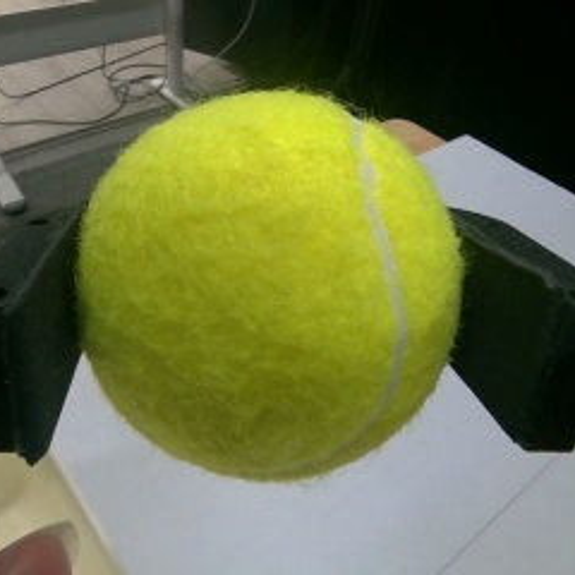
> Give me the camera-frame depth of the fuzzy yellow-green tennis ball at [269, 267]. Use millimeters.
77mm
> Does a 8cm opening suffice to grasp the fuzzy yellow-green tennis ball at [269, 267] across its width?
Yes
